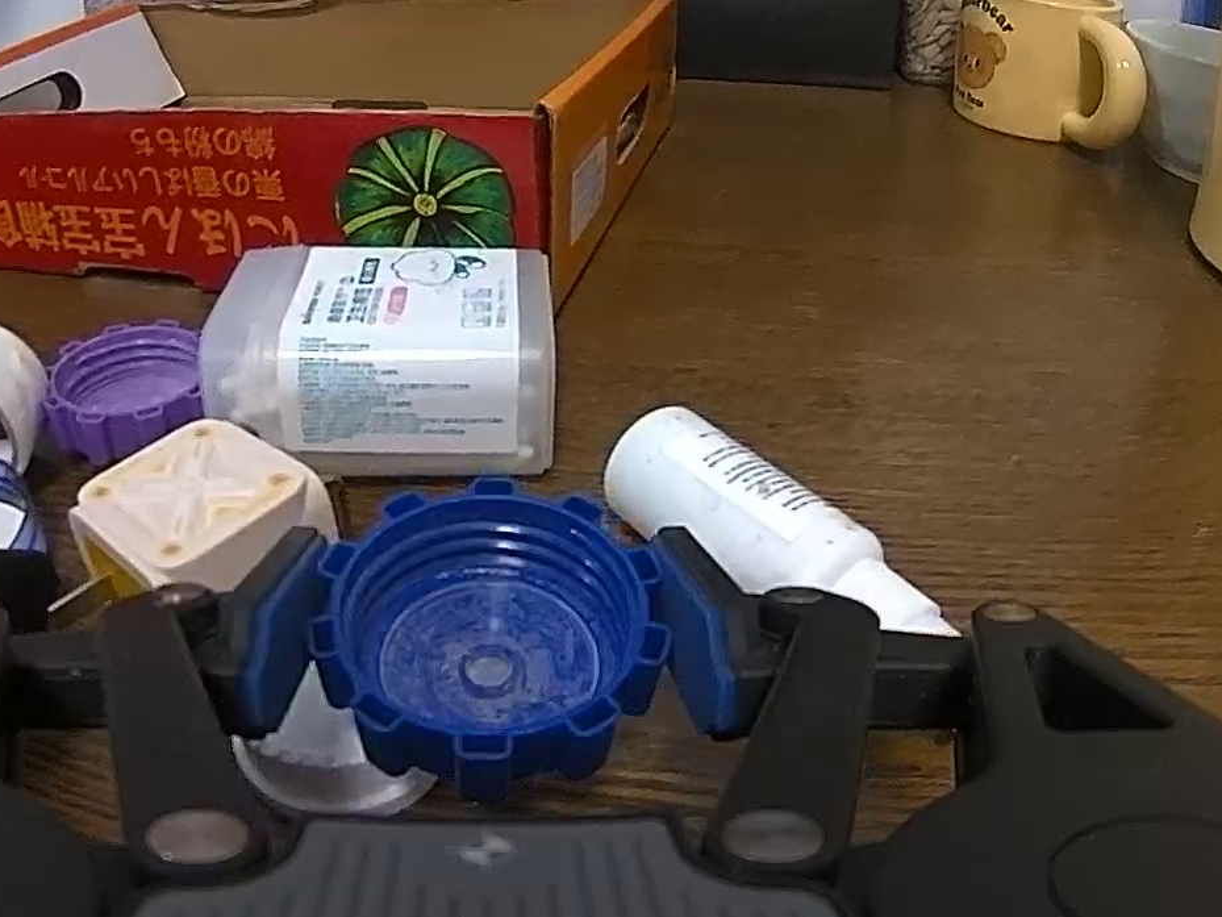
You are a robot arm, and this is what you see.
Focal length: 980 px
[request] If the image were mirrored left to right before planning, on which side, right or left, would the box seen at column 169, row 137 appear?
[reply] Right
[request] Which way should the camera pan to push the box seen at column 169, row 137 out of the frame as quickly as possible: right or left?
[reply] Right
